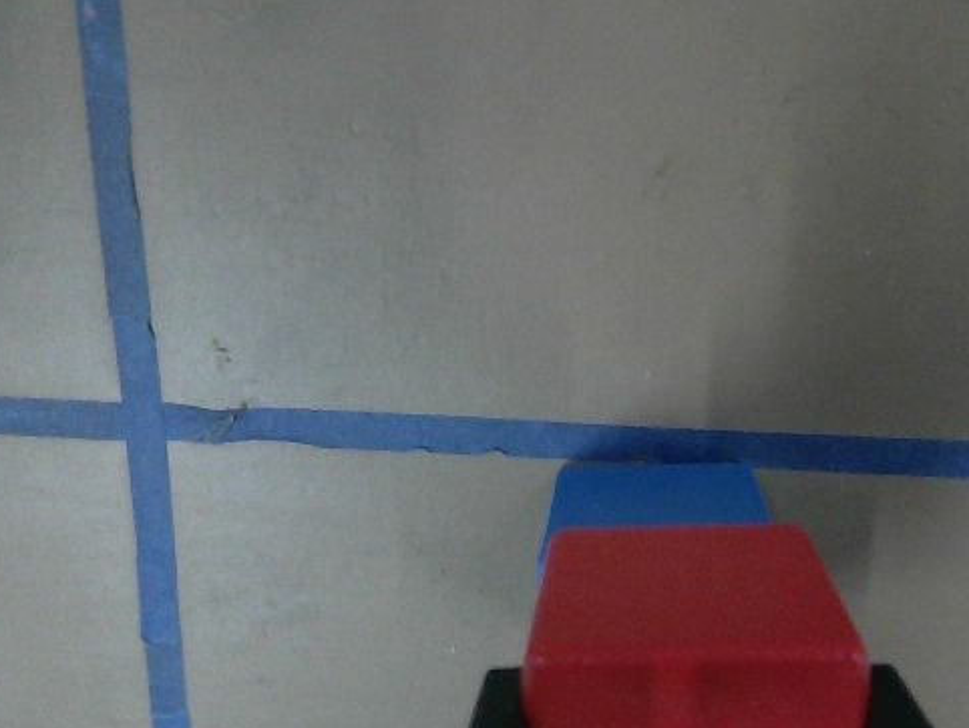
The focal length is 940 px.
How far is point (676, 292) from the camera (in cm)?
22.0
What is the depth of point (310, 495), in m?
0.236
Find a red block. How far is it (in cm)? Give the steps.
Position in the image: (698, 686)
Edge pixels: (523, 693), (867, 693)
Span in the image = 867 - 523 = 344 px
Real span ≈ 5.0 cm
Depth = focal length × real span / span in the image = 940 × 5.0 / 344 = 13.7 cm
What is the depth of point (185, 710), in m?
0.254
